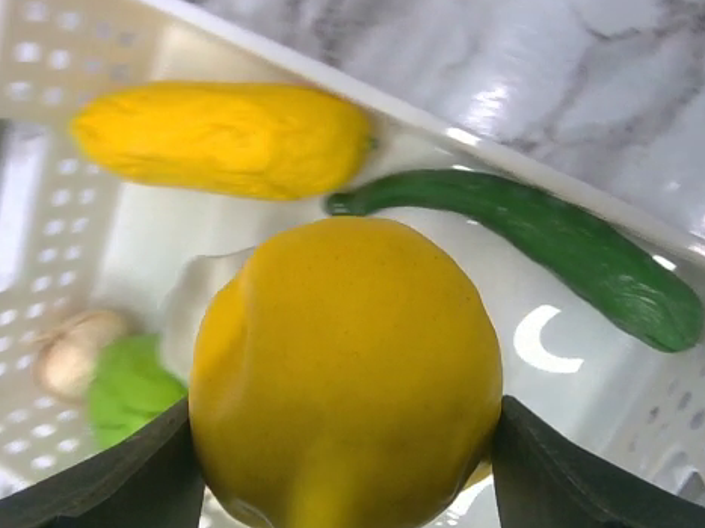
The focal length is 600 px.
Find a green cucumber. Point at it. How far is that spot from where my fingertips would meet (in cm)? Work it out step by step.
Where the fingertips would meet: at (354, 409), depth ≈ 14.9 cm
Green cucumber: at (601, 266), depth ≈ 22.0 cm
Ahead = object depth - fingertip depth = 22.0 - 14.9 = 7.1 cm
Right of the fingertips ≈ 8.9 cm
Down from the fingertips ≈ -4.4 cm
Total distance = √(ahead² + right² + down²) = √(7.1² + 8.9² + (-4.4)²) = 12.2 cm
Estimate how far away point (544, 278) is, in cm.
25.3
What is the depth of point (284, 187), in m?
0.236
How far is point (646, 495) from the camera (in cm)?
8.2
